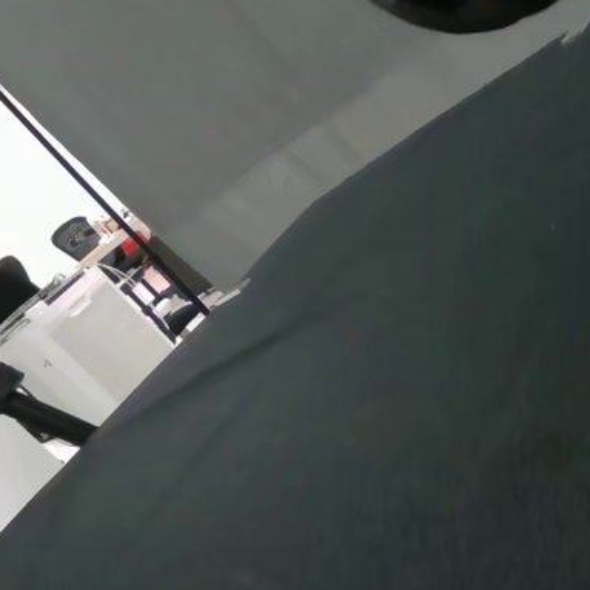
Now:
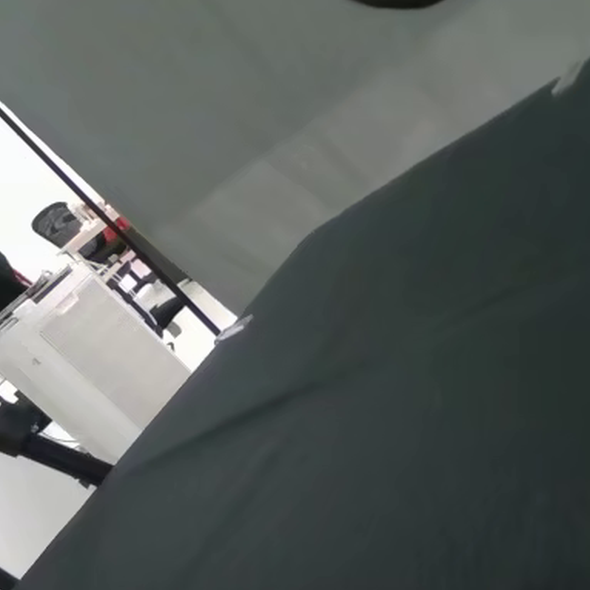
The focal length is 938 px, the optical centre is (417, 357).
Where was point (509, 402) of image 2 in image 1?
[503, 300]
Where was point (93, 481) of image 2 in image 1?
[76, 442]
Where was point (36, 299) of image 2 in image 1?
[48, 301]
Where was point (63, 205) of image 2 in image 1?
[83, 220]
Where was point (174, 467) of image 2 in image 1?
[159, 416]
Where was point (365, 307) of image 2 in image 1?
[362, 249]
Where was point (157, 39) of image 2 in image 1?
[172, 33]
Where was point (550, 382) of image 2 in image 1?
[548, 274]
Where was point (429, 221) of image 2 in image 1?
[431, 167]
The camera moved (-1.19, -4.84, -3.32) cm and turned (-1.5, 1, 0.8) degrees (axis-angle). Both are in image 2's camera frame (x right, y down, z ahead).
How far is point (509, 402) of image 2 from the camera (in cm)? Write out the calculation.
Same point in image 1: (503, 300)
Lens distortion: small
Corrected for the turn = (503, 300) rotated by (1.5, -1, -0.8) degrees = (486, 274)
Disparity in y = 274 - 402 = -128 px
Pixels from centre = 274 - 357 = -83 px
Depth = (focal length * move down - pixels from centre * move ahead) / disparity = (938 * (-4.84) - (-83) * (-3.32)) / (-128) = (-4539.92 - 275.56) / (-128) = -4815.48 / (-128) = 37.6 cm
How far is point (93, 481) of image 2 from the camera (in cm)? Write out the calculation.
Same point in image 1: (76, 442)
Lens distortion: small
Corrected for the turn = (76, 442) rotated by (1.5, -1, -0.8) degrees = (59, 423)
Disparity in y = 423 - 481 = -58 px
Pixels from centre = 423 - 357 = 66 px
Depth = (focal length * move down - pixels from centre * move ahead) / disparity = (938 * (-4.84) - 66 * (-3.32)) / (-58) = (-4539.92 - (-219.12)) / (-58) = -4320.8 / (-58) = 74.5 cm
